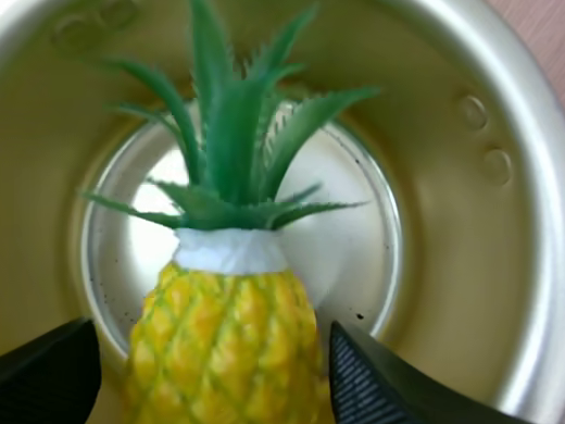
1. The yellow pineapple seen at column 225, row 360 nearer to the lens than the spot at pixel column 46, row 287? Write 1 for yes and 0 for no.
1
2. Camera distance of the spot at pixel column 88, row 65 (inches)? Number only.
4.7
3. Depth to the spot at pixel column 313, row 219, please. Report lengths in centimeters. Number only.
16.0
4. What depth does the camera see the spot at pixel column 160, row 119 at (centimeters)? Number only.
14.7
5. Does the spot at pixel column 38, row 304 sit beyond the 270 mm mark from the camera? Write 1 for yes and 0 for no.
0
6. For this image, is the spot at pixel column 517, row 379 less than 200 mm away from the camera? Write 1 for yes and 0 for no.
1
